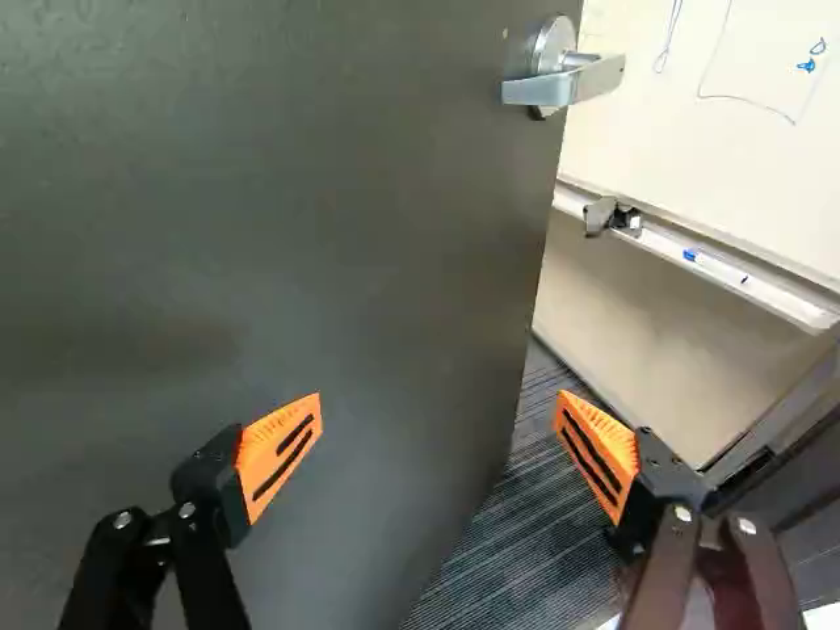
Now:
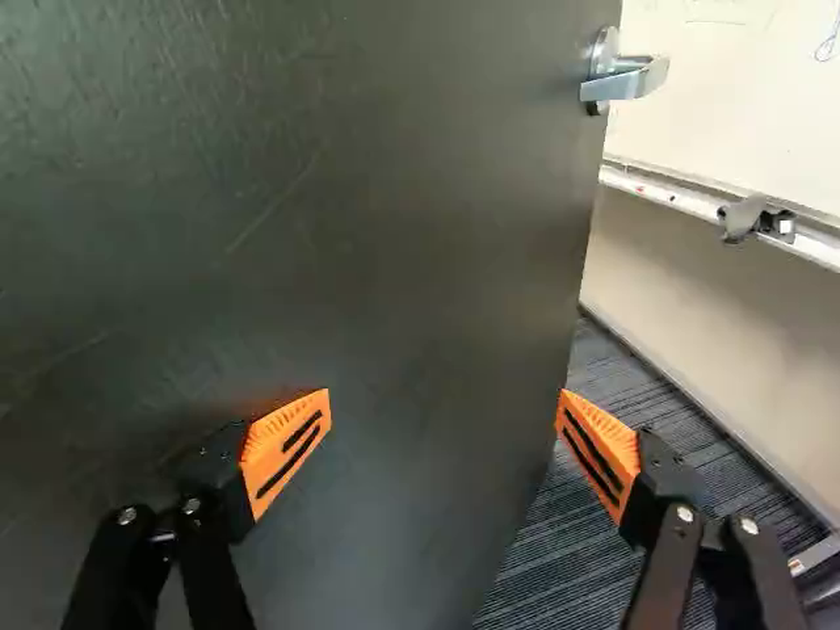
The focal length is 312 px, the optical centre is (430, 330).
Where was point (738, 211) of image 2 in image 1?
[597, 209]
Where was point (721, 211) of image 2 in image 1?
[585, 209]
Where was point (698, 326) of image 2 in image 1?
[586, 312]
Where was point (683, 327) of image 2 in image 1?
[575, 314]
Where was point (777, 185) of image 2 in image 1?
[629, 186]
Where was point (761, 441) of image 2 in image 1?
[637, 411]
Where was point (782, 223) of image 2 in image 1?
[633, 219]
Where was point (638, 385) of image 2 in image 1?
[542, 367]
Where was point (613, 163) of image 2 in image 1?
hidden
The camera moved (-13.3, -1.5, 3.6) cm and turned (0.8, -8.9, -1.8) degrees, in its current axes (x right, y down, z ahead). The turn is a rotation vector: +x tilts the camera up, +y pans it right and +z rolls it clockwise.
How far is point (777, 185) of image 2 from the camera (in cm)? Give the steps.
In image 1: (629, 186)
Lens distortion: too large to triangulate
Depth by eye ≈ 63.1 cm
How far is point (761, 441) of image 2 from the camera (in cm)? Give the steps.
In image 1: (637, 411)
Lens distortion: too large to triangulate
Depth by eye ≈ 89.1 cm
